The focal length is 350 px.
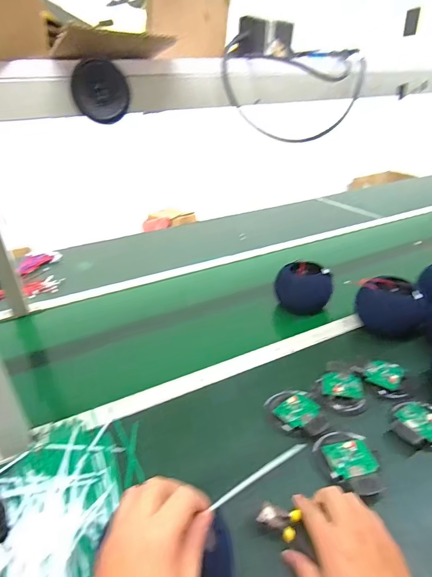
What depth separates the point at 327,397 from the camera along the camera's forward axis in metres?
0.585

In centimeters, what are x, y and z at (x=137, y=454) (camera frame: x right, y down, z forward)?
(-11.7, 24.5, 51.8)

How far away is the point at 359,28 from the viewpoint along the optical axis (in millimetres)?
1149

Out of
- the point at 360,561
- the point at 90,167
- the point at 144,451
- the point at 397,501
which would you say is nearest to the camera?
the point at 360,561

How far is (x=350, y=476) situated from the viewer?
0.462m

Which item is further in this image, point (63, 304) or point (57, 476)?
point (63, 304)

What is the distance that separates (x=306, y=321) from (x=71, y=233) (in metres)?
2.146

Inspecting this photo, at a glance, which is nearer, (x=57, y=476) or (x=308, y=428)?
(x=57, y=476)

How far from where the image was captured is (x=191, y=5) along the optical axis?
0.467 m

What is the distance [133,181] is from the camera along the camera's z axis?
2.684 metres

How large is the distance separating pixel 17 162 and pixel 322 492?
7.612 ft

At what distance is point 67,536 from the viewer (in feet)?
1.354

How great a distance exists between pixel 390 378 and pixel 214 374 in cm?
30.6

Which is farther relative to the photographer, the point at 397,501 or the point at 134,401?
the point at 134,401

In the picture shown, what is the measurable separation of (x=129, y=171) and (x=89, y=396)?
203.0 centimetres

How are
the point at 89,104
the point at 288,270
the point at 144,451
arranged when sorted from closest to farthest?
the point at 89,104
the point at 144,451
the point at 288,270

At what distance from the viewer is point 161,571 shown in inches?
9.50

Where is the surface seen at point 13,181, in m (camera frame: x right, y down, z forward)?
(-1.207, -0.637, 2.080)

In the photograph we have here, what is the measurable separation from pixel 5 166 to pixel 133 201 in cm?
92.8

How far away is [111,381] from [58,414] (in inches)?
6.51

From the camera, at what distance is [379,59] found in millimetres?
1146

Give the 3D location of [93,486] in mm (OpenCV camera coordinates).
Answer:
(-166, 267, 474)

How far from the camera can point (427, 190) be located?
5.834ft
